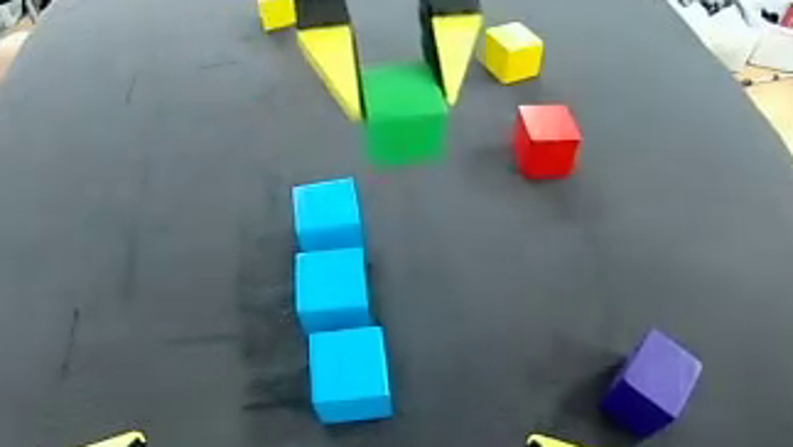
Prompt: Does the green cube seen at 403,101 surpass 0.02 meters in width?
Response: Yes

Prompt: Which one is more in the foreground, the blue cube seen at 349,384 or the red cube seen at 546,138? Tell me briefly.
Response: The blue cube is the nearer one.

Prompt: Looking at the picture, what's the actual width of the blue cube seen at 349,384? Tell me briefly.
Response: Best guess: 0.030 meters.

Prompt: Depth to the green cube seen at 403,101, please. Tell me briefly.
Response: It's about 0.189 meters away.

